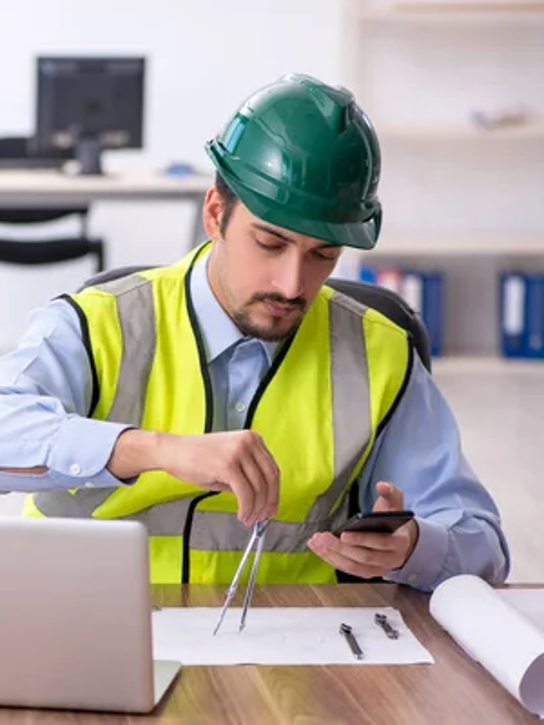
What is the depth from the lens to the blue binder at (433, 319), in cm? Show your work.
Opposite edges: (432, 270), (432, 355)
True size parallel to the image plane: about 33.4 cm
Size in pixels = 355 - 270 = 85 px
Focal length: about 1700 px
Distance = focal length * true size / size in pixels = 1700 * 33.4 / 85 = 668.0 cm
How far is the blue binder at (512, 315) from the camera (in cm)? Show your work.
Opposite edges: (513, 272), (512, 357)
True size parallel to the image plane: about 33.6 cm
Size in pixels = sqrt((513 - 512)^2 + (357 - 272)^2) = 85 px
Distance = focal length * true size / size in pixels = 1700 * 33.6 / 85 = 672.0 cm
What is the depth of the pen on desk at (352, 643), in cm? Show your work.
Opposite edges: (341, 623), (363, 658)
True size parallel to the image plane: about 4.2 cm
Size in pixels = sqrt((363 - 341)^2 + (658 - 623)^2) = 41 px
Distance = focal length * true size / size in pixels = 1700 * 4.2 / 41 = 174.1 cm
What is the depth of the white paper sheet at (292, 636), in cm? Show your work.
Opposite edges: (151, 636), (415, 636)
True size parallel to the image plane: about 27.1 cm
Size in pixels = 415 - 151 = 264 px
Distance = focal length * true size / size in pixels = 1700 * 27.1 / 264 = 174.5 cm
